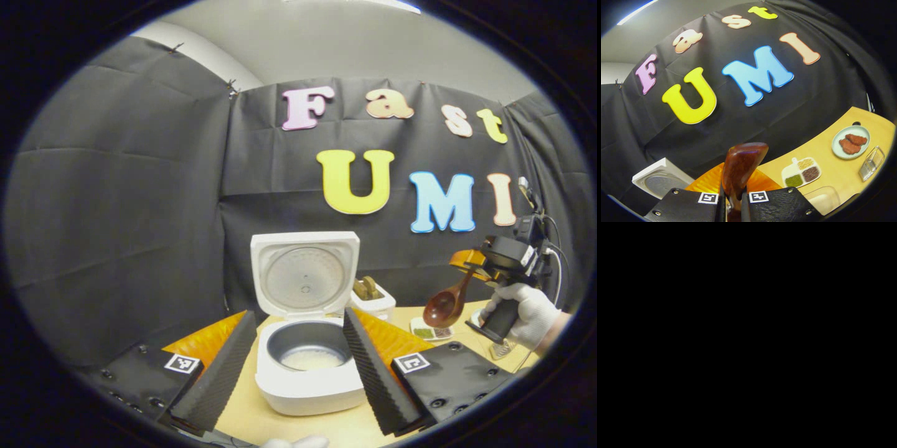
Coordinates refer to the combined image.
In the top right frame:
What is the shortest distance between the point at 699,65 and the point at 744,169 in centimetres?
69.1

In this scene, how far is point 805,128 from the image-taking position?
2.099ft

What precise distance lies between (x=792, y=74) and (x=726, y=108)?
0.460 metres

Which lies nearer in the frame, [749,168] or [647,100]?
[749,168]

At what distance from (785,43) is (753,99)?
1.623 feet

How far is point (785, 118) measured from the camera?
0.634 metres

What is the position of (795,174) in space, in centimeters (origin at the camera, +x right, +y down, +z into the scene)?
(21.4, 29.6, 36.7)

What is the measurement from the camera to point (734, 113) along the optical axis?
2.023 ft

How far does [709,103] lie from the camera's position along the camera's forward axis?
23.32 inches

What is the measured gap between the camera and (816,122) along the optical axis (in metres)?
0.633

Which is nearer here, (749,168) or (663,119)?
(749,168)

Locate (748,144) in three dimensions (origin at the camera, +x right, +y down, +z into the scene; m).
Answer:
(0.000, 0.026, 0.072)

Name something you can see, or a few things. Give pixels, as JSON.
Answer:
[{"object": "plate", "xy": [851, 142]}, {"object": "wire holder", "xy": [871, 162]}]

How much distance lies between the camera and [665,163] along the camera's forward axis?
196mm

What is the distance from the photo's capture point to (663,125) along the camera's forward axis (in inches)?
22.77

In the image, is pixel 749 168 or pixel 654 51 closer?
pixel 749 168

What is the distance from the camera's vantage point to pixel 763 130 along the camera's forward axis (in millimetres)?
635

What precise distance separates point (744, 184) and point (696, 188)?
43mm
